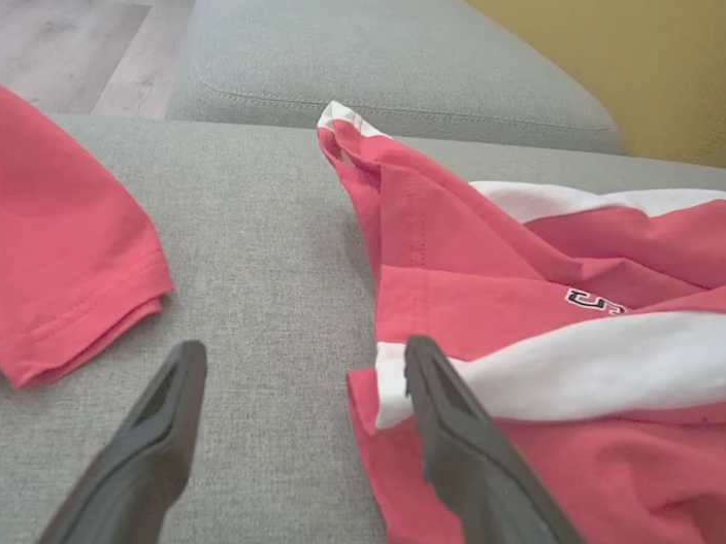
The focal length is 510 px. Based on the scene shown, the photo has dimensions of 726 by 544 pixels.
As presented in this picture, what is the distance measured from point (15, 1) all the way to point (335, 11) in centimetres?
184.6

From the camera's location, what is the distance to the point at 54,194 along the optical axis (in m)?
0.193

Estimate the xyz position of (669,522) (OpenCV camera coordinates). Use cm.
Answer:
(8.4, 6.9, 14.0)

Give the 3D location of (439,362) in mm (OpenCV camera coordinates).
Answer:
(14, 17, 96)

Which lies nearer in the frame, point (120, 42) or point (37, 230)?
point (37, 230)

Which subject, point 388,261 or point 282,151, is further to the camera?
point 282,151

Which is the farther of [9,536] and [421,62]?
[421,62]

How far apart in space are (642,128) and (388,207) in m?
0.624

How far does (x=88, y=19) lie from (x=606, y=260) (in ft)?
6.995

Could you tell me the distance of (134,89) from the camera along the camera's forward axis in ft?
4.435

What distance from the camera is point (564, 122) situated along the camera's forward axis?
0.643 metres

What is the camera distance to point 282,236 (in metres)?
0.254

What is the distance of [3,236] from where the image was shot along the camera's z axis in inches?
7.18

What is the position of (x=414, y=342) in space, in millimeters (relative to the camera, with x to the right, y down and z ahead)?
(10, 14, 102)

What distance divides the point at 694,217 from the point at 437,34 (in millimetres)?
563

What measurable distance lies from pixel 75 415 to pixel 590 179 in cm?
36.1

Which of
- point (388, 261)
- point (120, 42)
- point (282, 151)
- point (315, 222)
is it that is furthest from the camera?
point (120, 42)

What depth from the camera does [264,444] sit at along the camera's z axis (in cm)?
16.3

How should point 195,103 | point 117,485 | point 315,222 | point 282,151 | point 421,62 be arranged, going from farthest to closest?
point 421,62 → point 195,103 → point 282,151 → point 315,222 → point 117,485

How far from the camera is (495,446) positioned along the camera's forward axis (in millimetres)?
77

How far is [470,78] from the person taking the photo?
0.636 m

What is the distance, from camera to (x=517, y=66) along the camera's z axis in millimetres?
700

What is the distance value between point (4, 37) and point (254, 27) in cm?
139.0
